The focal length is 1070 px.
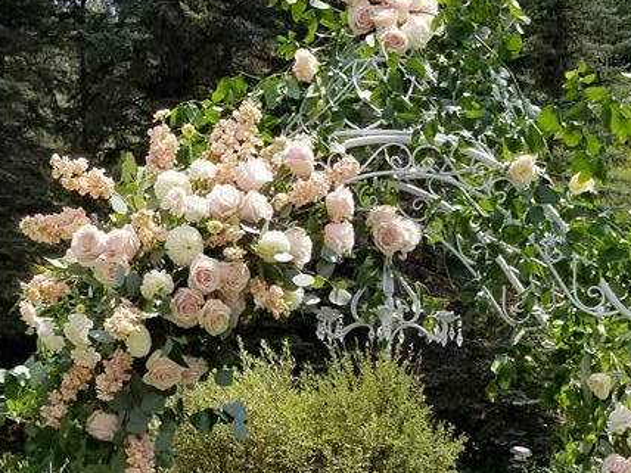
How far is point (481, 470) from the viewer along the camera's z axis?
41.0 ft

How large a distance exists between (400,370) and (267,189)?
20.5 ft

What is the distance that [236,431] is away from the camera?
77.8 inches

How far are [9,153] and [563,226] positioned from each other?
12776 millimetres

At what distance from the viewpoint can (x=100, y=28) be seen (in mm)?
14870

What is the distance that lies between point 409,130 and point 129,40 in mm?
12468

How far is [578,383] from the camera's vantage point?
2528mm

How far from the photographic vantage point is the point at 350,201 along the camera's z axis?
203 cm

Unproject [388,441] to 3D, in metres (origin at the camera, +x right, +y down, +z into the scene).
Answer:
(0.53, 1.49, 7.79)

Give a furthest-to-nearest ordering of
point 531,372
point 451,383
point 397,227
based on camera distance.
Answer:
point 451,383 > point 531,372 > point 397,227

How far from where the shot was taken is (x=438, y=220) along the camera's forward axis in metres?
2.48

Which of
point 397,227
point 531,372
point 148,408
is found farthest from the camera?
point 531,372

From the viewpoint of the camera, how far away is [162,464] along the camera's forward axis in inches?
76.4

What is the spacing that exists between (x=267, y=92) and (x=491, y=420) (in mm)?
10934

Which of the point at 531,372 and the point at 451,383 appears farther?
the point at 451,383

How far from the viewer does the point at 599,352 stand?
8.04 feet

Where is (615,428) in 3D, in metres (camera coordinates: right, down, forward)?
(0.63, 0.40, 2.25)

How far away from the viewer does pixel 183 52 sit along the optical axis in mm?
14473

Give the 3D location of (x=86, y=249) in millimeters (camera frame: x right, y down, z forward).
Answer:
(-398, 23, 1882)

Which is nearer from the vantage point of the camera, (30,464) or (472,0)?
(30,464)

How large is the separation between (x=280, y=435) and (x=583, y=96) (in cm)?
574

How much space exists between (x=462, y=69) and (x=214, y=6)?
12.6 meters

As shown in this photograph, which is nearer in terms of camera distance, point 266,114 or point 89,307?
point 89,307
